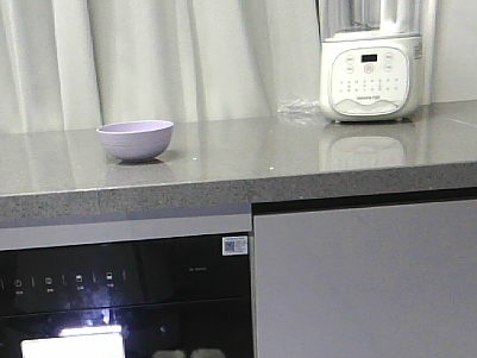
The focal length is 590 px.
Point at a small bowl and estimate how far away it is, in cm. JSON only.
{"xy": [133, 140], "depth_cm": 96.6}
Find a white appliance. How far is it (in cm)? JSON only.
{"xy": [371, 66], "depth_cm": 116.5}
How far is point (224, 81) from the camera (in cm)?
143.9
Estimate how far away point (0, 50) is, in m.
1.41
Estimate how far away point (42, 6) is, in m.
1.37
